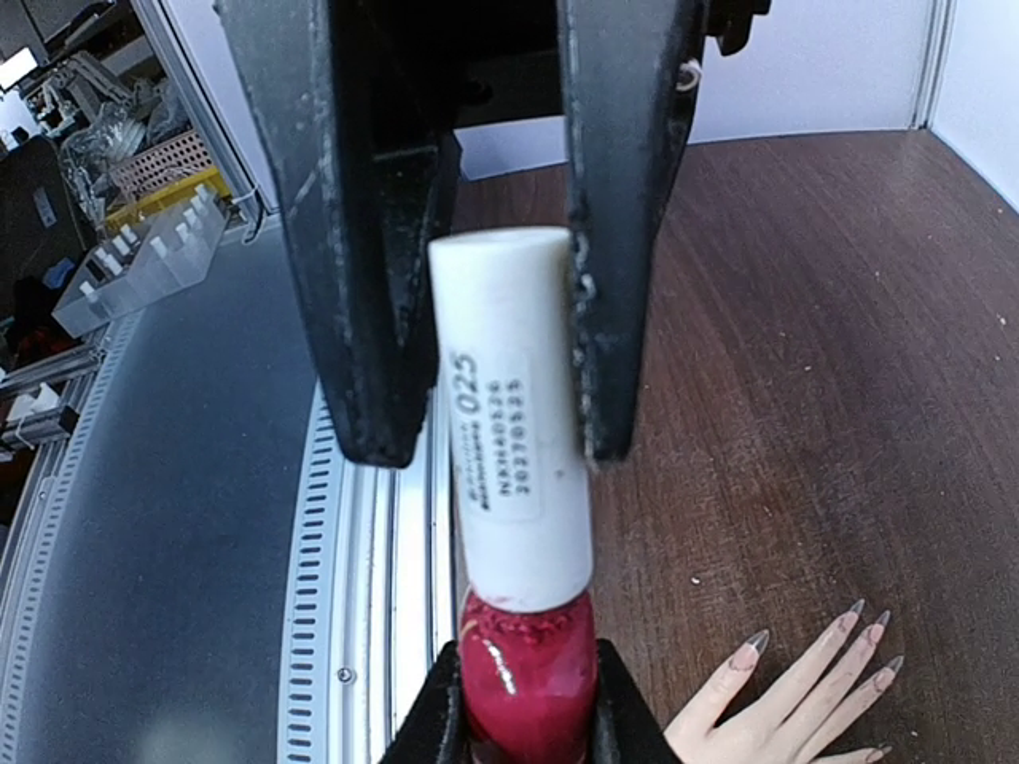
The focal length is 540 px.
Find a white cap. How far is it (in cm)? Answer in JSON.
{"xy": [503, 319], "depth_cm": 5.1}
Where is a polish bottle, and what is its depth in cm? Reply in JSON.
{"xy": [526, 669], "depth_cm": 6.2}
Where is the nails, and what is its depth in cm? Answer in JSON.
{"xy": [753, 642], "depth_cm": 23.9}
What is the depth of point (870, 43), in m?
0.535
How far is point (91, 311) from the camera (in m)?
0.614
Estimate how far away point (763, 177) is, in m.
0.549
